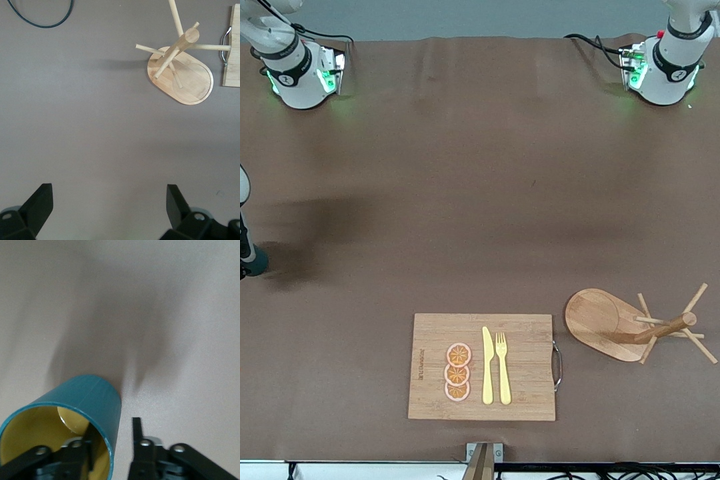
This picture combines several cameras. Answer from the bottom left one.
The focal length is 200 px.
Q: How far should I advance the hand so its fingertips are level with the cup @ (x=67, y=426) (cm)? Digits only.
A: 4.5
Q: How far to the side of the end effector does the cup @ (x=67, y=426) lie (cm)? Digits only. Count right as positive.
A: -5.5
